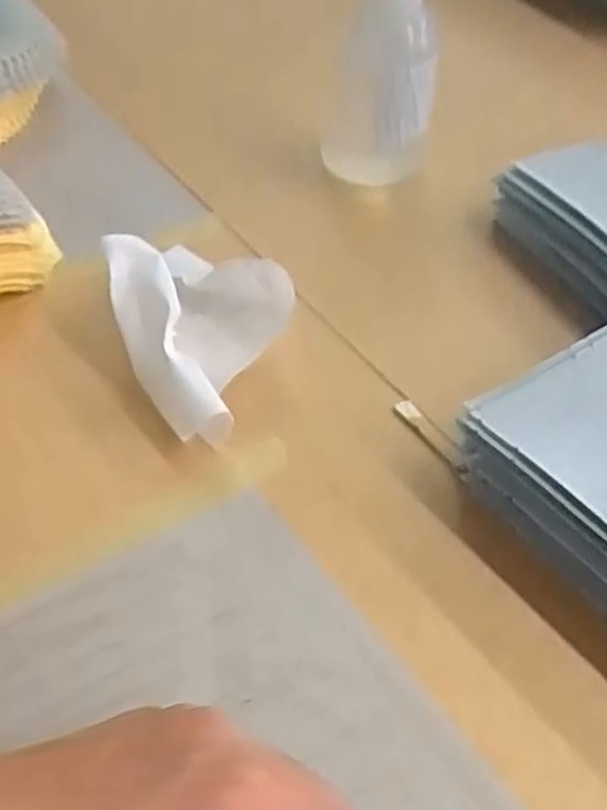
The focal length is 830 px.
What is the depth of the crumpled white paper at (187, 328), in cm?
41.8
